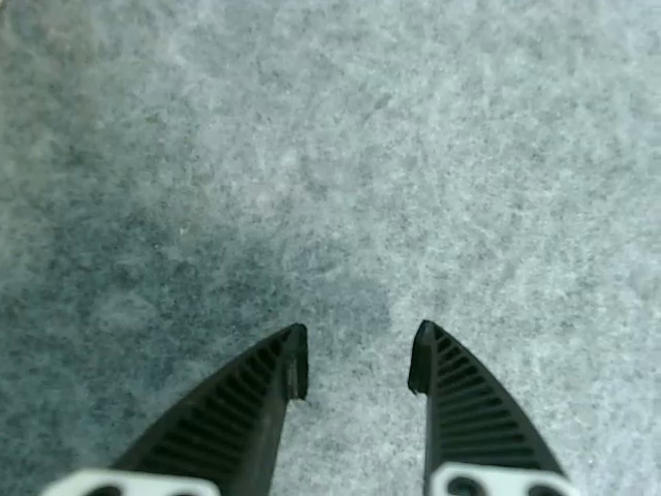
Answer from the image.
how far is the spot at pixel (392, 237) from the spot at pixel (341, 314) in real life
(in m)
0.028 meters
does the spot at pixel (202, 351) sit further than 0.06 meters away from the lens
yes
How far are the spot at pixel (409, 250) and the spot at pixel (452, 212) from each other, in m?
0.019 meters
